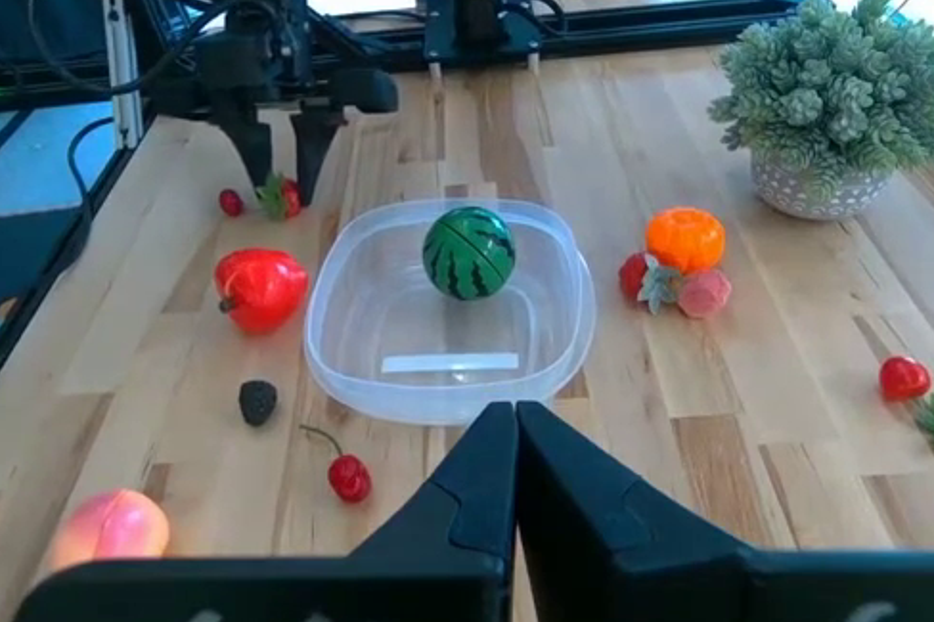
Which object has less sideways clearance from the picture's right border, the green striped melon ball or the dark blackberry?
The green striped melon ball.
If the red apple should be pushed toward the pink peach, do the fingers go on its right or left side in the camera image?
Right.
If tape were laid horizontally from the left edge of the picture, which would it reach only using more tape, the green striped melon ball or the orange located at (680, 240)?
The orange.
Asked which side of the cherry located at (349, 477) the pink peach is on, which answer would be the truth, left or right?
Left.
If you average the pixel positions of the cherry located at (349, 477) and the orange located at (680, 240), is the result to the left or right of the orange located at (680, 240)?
Left.
